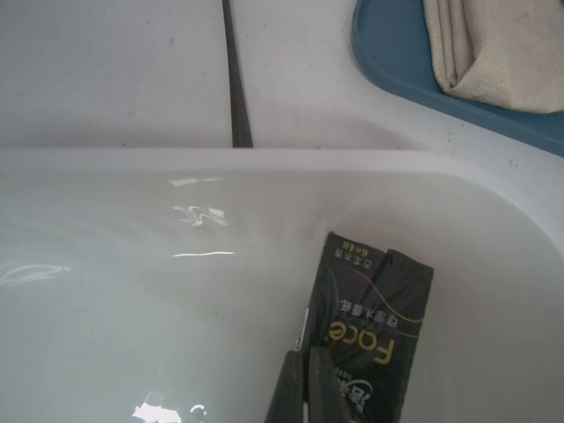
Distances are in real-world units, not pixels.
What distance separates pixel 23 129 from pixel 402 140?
0.195 metres

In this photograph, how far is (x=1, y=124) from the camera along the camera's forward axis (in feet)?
0.404

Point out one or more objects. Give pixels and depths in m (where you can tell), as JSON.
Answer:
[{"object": "storage box", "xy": [265, 159]}, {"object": "black spoon", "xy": [237, 88], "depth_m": 0.137}, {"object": "pocket tissue packet", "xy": [373, 315], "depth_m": 0.085}, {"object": "blue tray", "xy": [415, 88], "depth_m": 0.133}]

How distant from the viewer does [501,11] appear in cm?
12.8

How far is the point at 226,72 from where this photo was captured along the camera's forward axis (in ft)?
0.456

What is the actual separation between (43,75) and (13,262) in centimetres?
9.0

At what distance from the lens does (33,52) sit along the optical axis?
0.134m

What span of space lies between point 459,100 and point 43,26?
0.758 ft

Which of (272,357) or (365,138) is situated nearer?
(272,357)

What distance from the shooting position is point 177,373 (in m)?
0.104

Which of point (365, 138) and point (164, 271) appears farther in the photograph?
point (365, 138)

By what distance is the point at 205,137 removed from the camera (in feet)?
0.424

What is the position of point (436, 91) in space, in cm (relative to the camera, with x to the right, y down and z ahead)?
(8.6, -6.3, 13.4)

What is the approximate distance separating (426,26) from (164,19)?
0.508 feet

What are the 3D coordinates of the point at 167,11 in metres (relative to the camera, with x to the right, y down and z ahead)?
(-0.066, -0.108, 0.145)

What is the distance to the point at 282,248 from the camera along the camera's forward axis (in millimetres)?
118

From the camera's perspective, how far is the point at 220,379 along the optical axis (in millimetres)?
105
